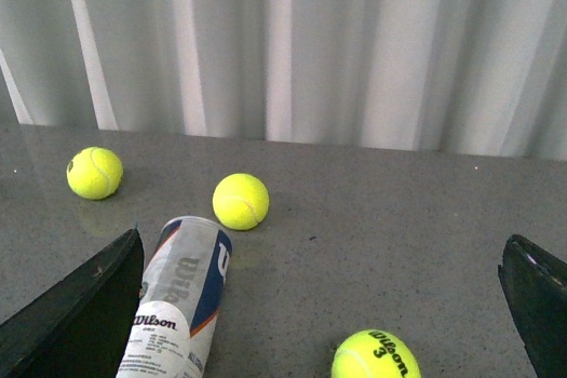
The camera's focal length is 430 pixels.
Input: Please say if the can is on the left or right of the tool.
Options: left | right
Output: left
Input: How far to go forward till I'm level with the can?
Options: 12.2 centimeters | 26.0 centimeters
Output: 12.2 centimeters
